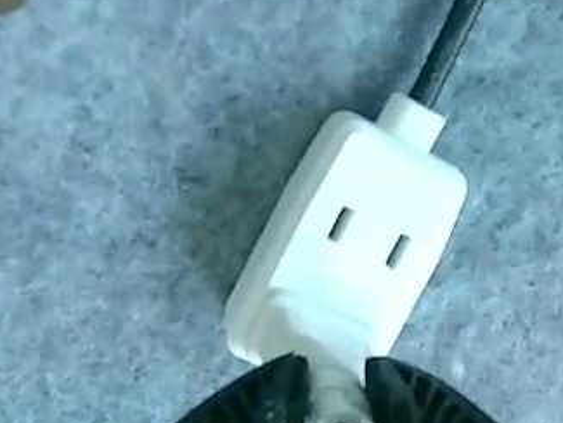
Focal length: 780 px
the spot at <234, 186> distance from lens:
7 inches
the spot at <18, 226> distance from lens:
7 inches
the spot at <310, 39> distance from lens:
6 inches
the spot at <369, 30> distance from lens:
6 inches
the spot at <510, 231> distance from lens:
7 inches
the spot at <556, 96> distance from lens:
7 inches
